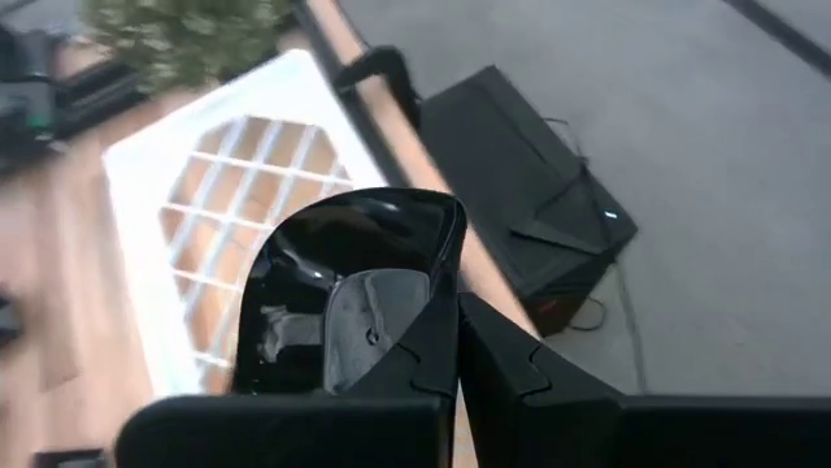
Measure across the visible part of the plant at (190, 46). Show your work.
Real size ~ 12.5 cm
Edge pixels: (107, 46), (274, 46)
Apparent size = 274 - 107 = 167 px
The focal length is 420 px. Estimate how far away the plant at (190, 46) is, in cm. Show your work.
Depth = focal length * real size / apparent size = 420 * 12.5 / 167 = 31.4 cm
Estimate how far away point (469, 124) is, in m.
0.849
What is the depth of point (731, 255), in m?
1.146
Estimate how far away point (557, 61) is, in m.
1.532
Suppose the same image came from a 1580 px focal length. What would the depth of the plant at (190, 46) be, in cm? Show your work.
Depth = focal length * real size / apparent size = 1580 * 12.5 / 167 = 118.3 cm
